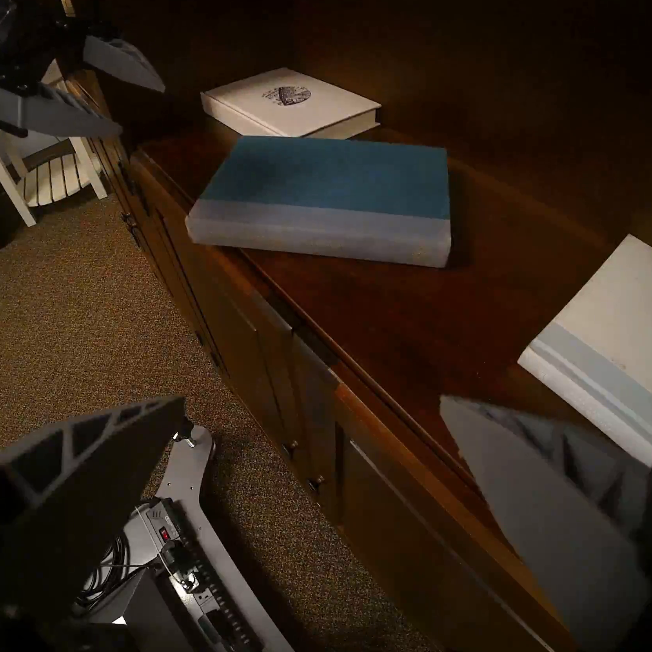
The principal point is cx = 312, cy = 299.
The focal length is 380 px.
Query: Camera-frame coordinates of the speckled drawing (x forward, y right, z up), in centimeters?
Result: (53.4, -3.8, 29.4)
